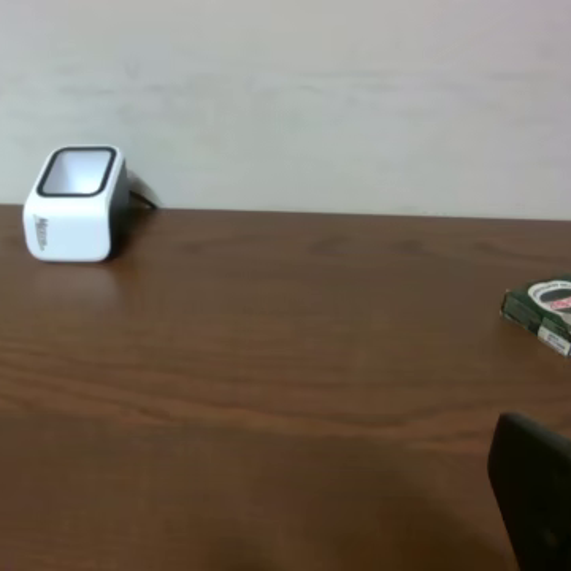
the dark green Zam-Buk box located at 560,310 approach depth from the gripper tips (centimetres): 27.4
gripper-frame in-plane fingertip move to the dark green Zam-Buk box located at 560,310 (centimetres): right: 26.0; down: 10.8
